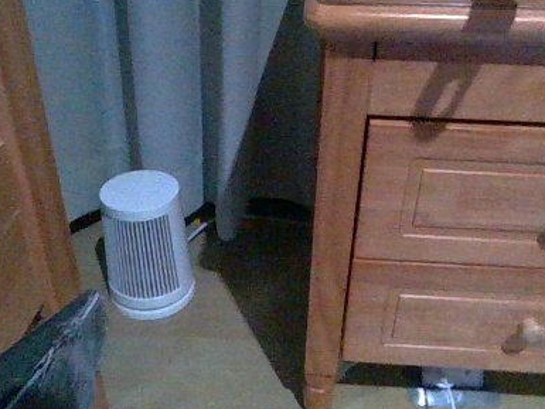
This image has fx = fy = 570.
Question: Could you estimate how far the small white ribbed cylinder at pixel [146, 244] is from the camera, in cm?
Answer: It's roughly 77.7 cm from the lens.

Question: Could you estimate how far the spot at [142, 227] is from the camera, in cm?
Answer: It's roughly 75.9 cm from the lens.

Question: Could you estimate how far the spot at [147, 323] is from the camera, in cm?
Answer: It's roughly 81.5 cm from the lens.

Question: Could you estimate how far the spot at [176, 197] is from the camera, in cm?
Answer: It's roughly 78.3 cm from the lens.

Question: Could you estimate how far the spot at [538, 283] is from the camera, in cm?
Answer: It's roughly 50.2 cm from the lens.

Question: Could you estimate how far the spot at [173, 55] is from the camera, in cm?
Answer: It's roughly 78.7 cm from the lens.

